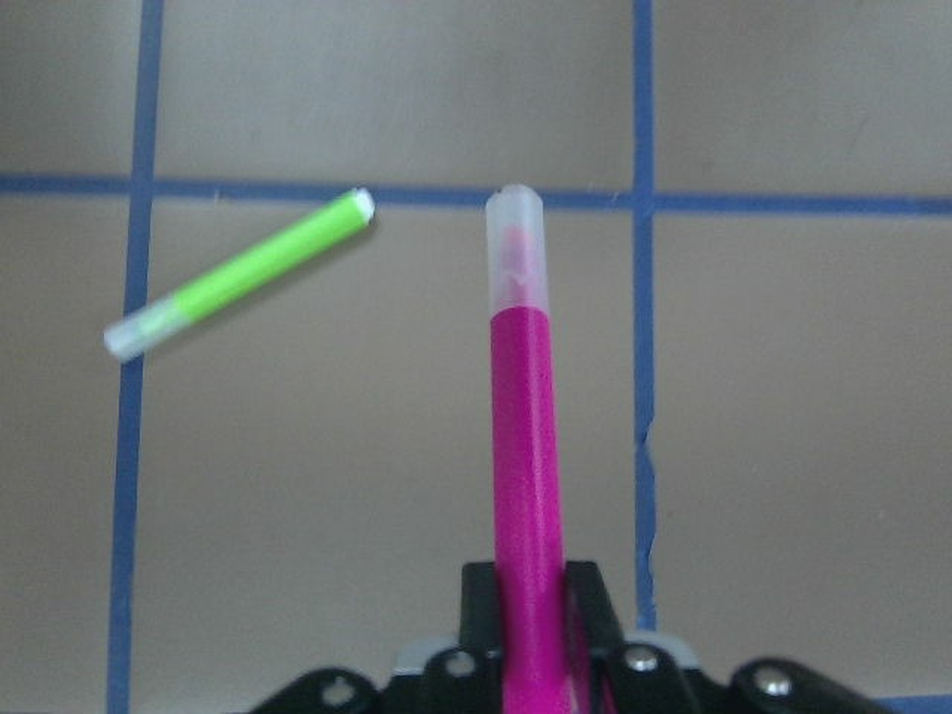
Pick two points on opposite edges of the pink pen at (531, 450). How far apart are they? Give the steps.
Real span ≈ 1.4 cm
Endpoints: (494, 452), (555, 449)
Apparent span = √((555 − 494)² + (452 − 449)²) = 61 px
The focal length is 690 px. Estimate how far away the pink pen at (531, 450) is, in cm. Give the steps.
Distance from the camera = focal length × real span ÷ apparent span = 690 × 1.4 ÷ 61 = 15.8 cm
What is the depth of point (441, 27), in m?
0.340
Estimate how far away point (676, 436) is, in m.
0.326
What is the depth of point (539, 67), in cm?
34.0
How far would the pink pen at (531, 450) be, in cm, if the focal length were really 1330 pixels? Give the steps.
Distance from the camera = focal length × real span ÷ apparent span = 1330 × 1.4 ÷ 61 = 30.5 cm
